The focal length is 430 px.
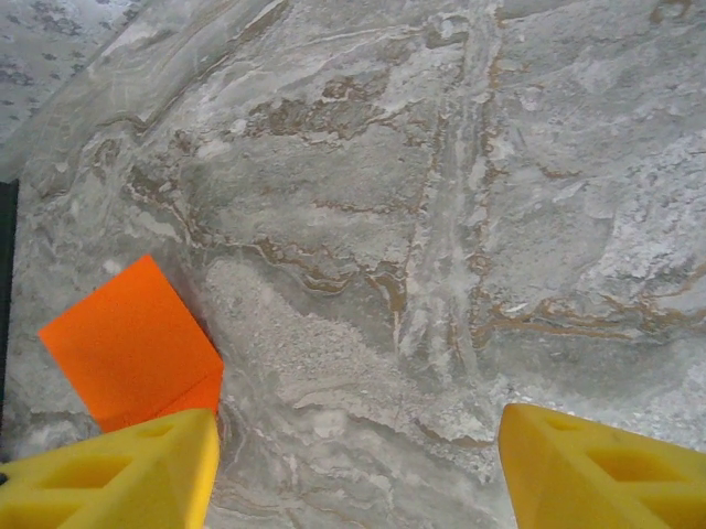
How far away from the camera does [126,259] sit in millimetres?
388

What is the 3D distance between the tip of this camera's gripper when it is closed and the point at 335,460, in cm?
16.9

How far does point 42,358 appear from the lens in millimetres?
449

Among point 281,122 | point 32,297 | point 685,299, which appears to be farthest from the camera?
point 32,297

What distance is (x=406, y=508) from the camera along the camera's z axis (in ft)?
0.714

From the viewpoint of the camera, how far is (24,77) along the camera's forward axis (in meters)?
0.532

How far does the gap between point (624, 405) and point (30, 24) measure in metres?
0.633

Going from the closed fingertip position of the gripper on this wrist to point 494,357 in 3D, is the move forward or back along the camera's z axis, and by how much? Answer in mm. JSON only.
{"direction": "forward", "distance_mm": 111}

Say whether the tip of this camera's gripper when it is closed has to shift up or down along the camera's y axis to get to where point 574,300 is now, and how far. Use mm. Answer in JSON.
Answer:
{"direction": "up", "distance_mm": 20}

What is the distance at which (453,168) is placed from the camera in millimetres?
230

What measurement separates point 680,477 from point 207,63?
40.1 centimetres

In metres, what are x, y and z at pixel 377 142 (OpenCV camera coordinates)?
(0.014, -0.073, 0.258)

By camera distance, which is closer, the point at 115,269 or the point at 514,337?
the point at 514,337

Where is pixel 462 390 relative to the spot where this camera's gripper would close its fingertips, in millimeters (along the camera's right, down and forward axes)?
(52, 26, 118)

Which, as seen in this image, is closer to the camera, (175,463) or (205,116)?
(175,463)

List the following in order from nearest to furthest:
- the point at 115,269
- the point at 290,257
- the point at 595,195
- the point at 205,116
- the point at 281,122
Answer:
the point at 595,195 → the point at 290,257 → the point at 281,122 → the point at 205,116 → the point at 115,269

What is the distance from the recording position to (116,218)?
0.407 m

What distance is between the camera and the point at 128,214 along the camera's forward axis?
1.300 feet

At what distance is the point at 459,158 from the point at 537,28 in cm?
7.4

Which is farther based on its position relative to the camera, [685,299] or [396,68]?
[396,68]

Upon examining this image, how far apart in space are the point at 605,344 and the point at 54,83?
2.185 feet

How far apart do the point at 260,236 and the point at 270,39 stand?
6.01 inches

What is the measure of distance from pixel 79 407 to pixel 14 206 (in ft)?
1.001

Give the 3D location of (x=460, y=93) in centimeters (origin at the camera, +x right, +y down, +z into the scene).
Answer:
(5.8, -9.4, 23.3)

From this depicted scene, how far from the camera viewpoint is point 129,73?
1.419 ft

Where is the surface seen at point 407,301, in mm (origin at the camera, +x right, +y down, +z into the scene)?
(29, 20, 233)

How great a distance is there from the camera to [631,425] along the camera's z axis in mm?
172
